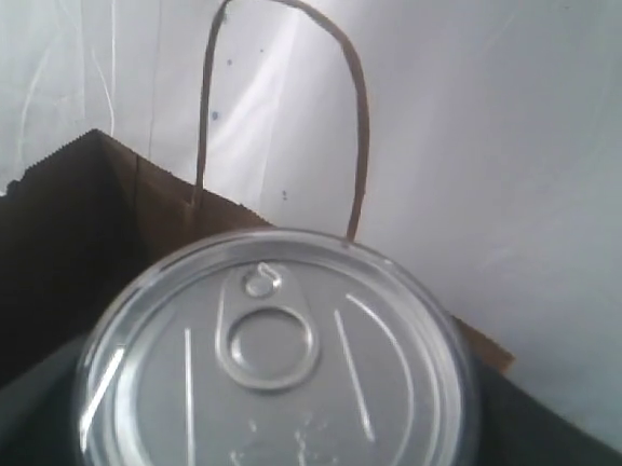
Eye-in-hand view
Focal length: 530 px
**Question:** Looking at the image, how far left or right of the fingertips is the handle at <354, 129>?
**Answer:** 8.3 centimeters right.

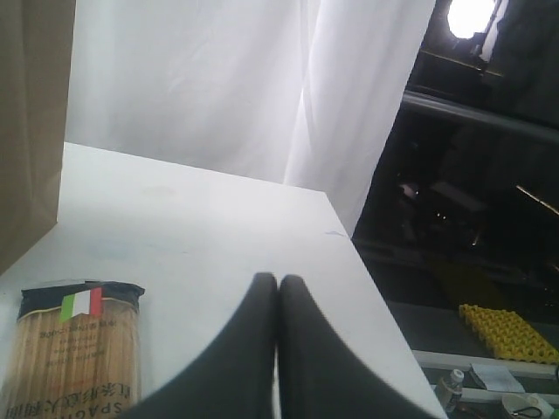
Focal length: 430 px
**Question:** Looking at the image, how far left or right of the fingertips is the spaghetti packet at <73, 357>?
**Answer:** 14.3 centimeters left.

